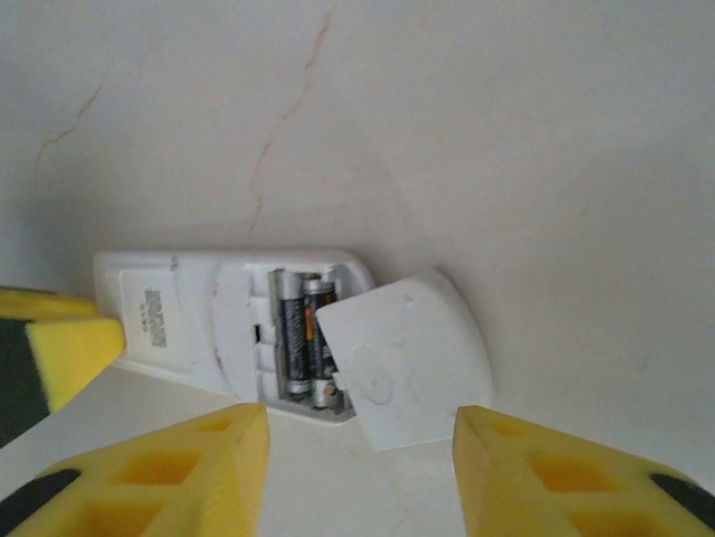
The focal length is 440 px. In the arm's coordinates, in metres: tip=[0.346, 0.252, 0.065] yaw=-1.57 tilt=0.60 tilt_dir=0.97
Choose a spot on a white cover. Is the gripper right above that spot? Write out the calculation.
White cover: at (408, 358)
Where the gripper would land: (425, 369)
Gap right in the picture ≈ -0.005 m
Gap up in the picture ≈ 0.002 m
Picture right, in the arm's axes = (cos(yaw), sin(yaw)) = (cos(-1.57), sin(-1.57)) = (0.001, -1.000)
Picture up, in the arm's axes = (-sin(yaw), cos(yaw)) = (1.000, 0.001)
Move = gap right × picture right + gap up × picture up = -0.005 × (0.001, -1.000) + 0.002 × (1.000, 0.001) = (0.002, 0.005) m
Goal = tip + move = (0.346, 0.252) + (0.002, 0.005) = (0.348, 0.257) m
Distance to move = √(0.002² + 0.005²) = 0.005 m
Lined up (within 0.02 m)? 0.005 < 0.02, so yes
